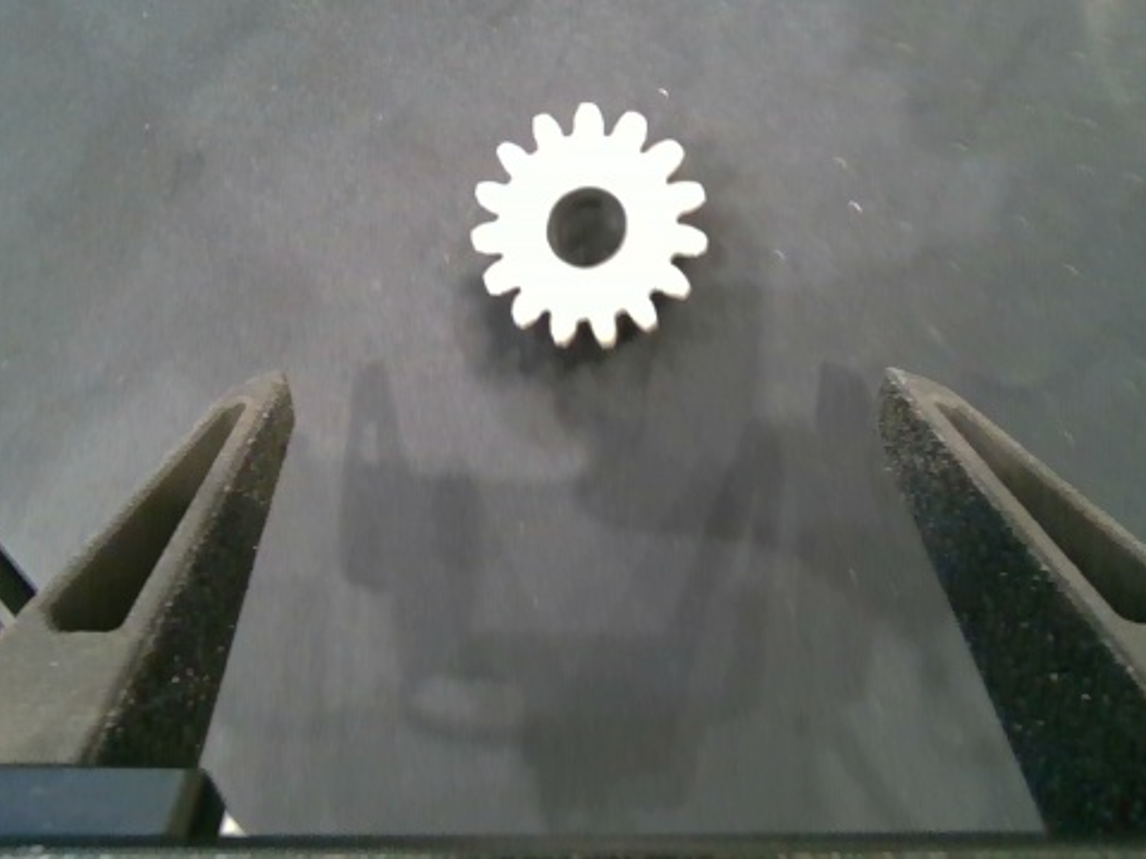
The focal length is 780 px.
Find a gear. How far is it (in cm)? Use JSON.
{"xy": [590, 232], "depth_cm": 14.7}
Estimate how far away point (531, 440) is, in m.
0.172
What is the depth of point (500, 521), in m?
0.177
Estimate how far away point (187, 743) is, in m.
0.086
